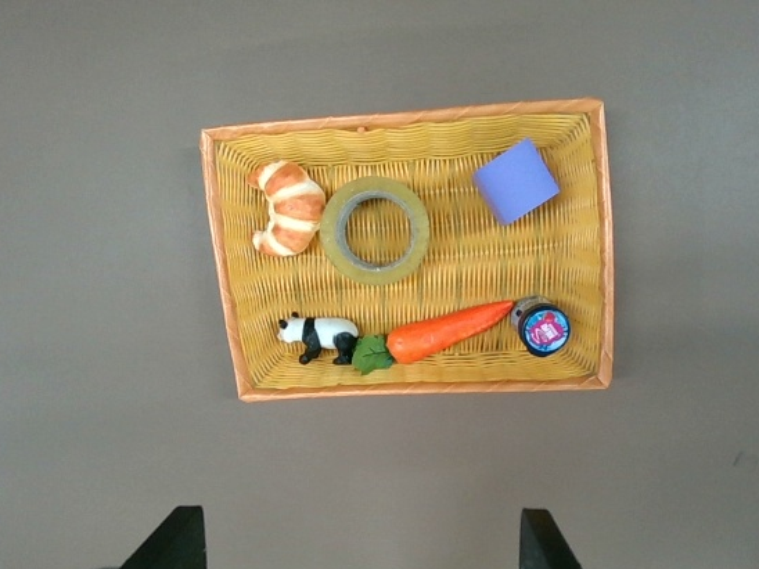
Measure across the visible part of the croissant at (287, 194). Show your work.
Actual size ≈ 9.8 cm
Endpoints: (285, 160), (292, 256)
Size in pixels = sqrt((292 - 285)^2 + (256 - 160)^2) = 96 px
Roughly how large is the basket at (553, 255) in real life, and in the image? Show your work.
Actual size ≈ 39.8 cm
Endpoints: (218, 269), (611, 241)
Size in pixels = sqrt((611 - 218)^2 + (269 - 241)^2) = 394 px
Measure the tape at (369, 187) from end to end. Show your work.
Actual size ≈ 11.0 cm
Endpoints: (374, 176), (374, 284)
Size in pixels = 284 - 176 = 108 px
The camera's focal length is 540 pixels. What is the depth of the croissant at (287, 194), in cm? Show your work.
Depth = focal length * actual size / size in pixels = 540 * 9.8 / 96 = 55.1 cm
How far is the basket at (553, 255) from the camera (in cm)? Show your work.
Depth = focal length * actual size / size in pixels = 540 * 39.8 / 394 = 54.5 cm
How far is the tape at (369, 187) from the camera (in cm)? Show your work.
Depth = focal length * actual size / size in pixels = 540 * 11.0 / 108 = 55.0 cm
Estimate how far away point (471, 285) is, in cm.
59.9
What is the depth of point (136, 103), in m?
0.590
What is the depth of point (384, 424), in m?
0.640
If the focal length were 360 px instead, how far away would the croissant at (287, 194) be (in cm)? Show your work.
Depth = focal length * actual size / size in pixels = 360 * 9.8 / 96 = 36.8 cm
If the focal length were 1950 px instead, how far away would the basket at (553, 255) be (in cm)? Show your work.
Depth = focal length * actual size / size in pixels = 1950 * 39.8 / 394 = 197.0 cm
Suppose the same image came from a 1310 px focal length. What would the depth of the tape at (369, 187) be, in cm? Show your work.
Depth = focal length * actual size / size in pixels = 1310 * 11.0 / 108 = 133.4 cm
